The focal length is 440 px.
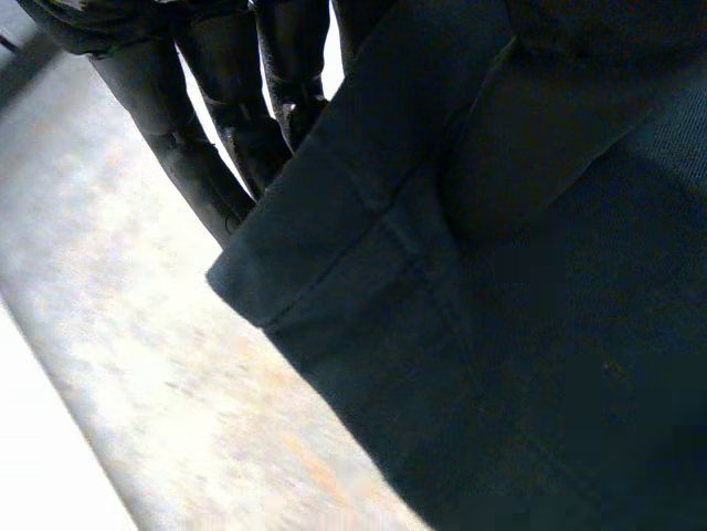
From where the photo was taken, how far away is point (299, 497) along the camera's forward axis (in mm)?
1099

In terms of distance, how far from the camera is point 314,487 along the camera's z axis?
1.09 meters

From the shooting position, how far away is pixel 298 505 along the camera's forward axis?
3.600 ft

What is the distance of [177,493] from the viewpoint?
1.19 meters

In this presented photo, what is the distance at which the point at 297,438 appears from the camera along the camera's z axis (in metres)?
1.11

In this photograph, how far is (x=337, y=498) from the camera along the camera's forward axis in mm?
1073
